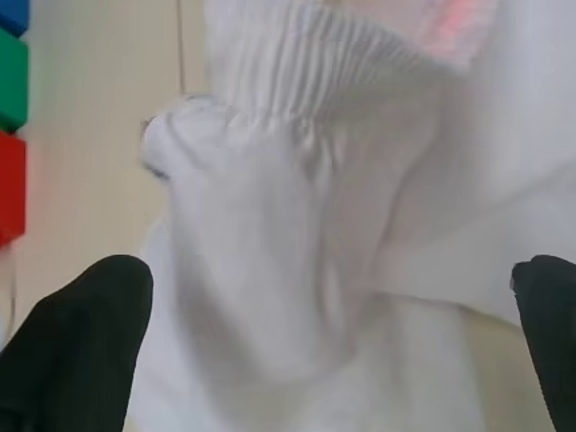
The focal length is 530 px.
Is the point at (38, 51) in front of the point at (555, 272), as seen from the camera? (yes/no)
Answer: no
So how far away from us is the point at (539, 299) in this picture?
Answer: 0.087 meters
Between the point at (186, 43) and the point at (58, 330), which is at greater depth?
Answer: the point at (186, 43)
